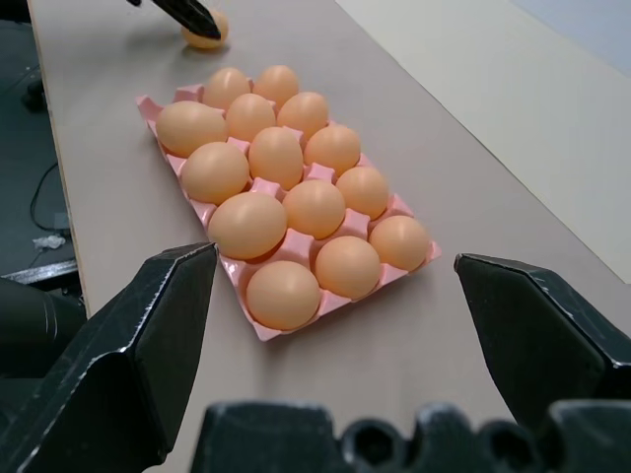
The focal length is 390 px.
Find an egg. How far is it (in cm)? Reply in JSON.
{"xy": [283, 290], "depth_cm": 21.1}
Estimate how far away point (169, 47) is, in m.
0.419
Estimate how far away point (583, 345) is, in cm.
6.0
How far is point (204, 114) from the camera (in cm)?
27.7
